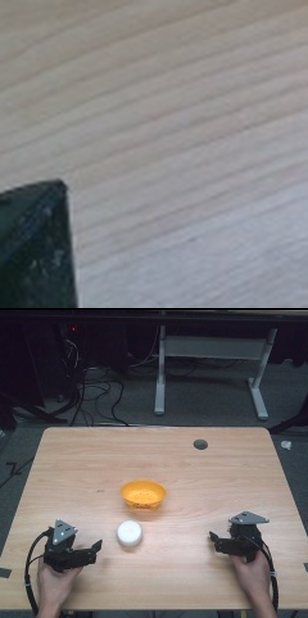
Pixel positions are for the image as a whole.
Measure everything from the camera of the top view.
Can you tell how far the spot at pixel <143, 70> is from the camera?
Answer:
I'd estimate 17.7 cm.
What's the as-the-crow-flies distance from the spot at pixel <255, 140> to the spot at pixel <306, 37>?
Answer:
Best guess: 3.9 cm.
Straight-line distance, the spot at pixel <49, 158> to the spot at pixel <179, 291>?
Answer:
Approximately 4.7 cm.
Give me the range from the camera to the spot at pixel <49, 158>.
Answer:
It's about 16.2 cm away.
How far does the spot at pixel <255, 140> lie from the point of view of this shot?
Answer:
Estimated at 16.1 cm.
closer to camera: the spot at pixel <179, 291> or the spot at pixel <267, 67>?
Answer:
Pretty sure it's the spot at pixel <179, 291>.
